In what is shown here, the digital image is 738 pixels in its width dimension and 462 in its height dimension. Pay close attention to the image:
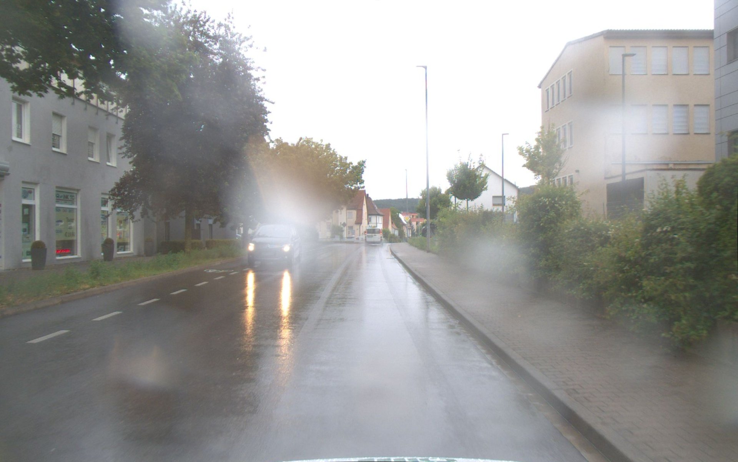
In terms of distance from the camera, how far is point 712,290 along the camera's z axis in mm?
6515

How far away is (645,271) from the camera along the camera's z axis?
7.95m

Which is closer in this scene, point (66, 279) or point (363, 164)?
point (66, 279)

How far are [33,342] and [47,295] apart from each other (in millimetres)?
4426

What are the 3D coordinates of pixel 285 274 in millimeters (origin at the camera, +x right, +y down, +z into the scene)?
(-3687, 1868, 25608)

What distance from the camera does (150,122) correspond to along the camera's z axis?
23.4m

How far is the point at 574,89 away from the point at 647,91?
574cm

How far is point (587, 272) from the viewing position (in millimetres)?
10242

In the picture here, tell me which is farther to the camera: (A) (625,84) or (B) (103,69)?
(A) (625,84)

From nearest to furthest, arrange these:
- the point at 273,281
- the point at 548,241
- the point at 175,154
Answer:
the point at 548,241 → the point at 175,154 → the point at 273,281

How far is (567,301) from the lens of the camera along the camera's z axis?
11.4m

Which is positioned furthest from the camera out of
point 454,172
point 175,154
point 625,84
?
point 454,172

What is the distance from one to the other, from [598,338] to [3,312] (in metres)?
9.10

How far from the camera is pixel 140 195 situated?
2409cm

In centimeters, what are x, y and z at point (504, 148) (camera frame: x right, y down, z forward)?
(800, -465, 3838)

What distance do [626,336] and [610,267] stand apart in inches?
41.6

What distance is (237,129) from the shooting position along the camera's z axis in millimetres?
24074

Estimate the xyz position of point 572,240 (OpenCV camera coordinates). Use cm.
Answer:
(333, 20, 1043)

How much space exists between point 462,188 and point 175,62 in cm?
2980

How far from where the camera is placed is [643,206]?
7.75 meters

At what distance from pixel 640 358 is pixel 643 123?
33.0 meters

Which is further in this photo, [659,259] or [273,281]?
[273,281]

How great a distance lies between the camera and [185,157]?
24.2m
